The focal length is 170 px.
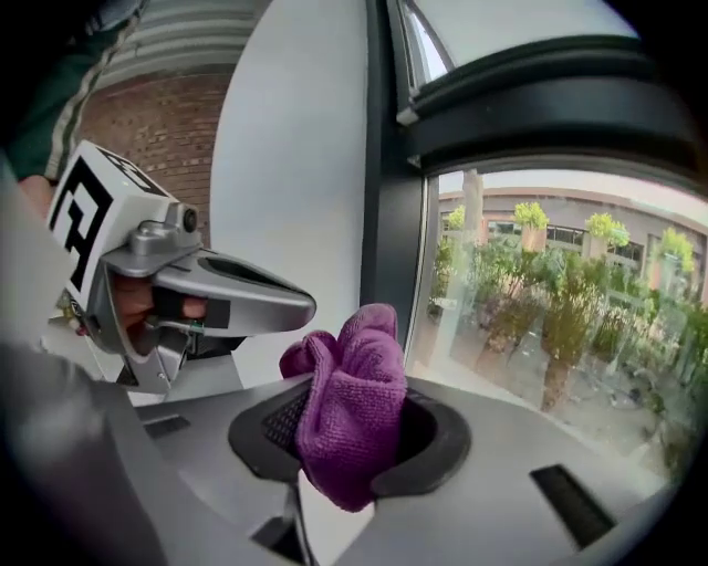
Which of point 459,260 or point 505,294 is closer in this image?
point 505,294

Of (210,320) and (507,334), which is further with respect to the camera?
(507,334)

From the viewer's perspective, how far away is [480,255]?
241 mm

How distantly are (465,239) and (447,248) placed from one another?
0.125 ft

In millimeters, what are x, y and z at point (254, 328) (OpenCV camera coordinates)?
(-68, 29, 104)

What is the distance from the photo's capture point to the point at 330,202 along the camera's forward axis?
258mm

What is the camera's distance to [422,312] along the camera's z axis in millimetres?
364

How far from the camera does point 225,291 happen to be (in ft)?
0.295

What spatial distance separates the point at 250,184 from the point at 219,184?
0.046 metres

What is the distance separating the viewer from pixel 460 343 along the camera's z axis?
0.291m

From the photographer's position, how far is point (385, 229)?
268 mm

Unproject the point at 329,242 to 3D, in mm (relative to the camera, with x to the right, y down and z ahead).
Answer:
(-42, -74, 276)

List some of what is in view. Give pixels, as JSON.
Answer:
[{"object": "purple cloth", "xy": [349, 405]}]

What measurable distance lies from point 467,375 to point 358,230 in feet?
1.160

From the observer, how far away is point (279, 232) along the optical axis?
238 mm

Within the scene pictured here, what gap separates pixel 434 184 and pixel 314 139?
0.752 feet

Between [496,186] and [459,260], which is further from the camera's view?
[459,260]

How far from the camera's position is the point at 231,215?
7.85 inches
